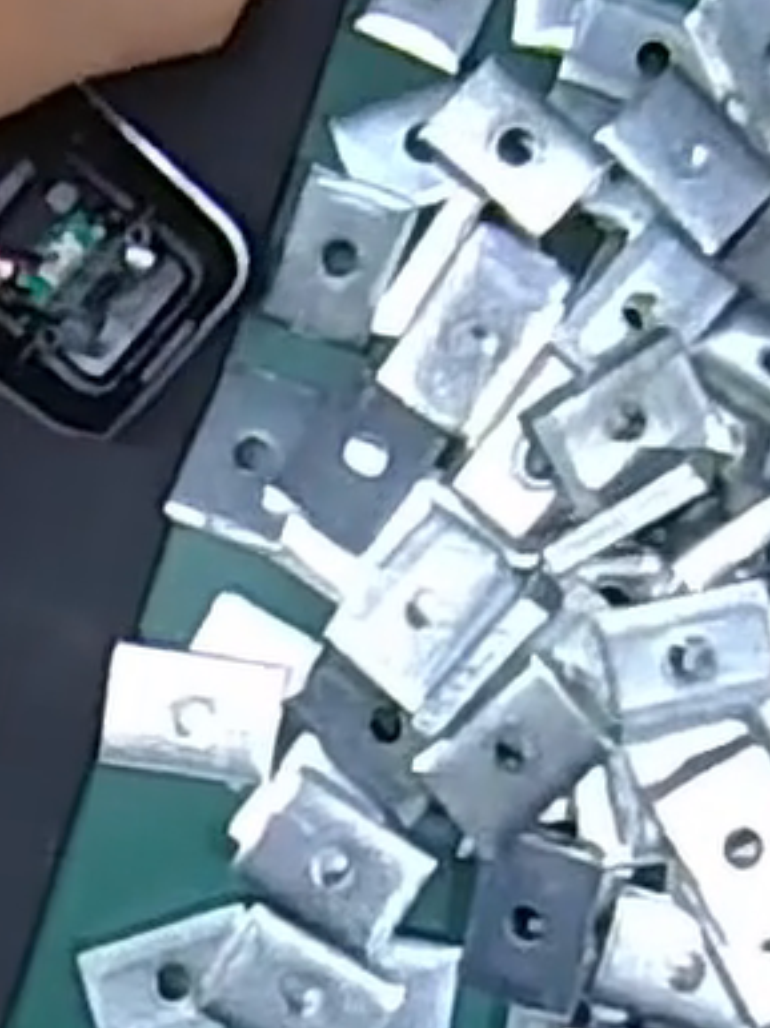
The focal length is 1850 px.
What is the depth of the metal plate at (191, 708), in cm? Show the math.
Edges: (103, 700), (278, 731)
Physical size ~ 2.9 cm
Size in the image = sqrt((278 - 103)**2 + (731 - 700)**2) = 178 px
Depth = focal length * physical size / size in the image = 1850 * 2.9 / 178 = 30.1 cm
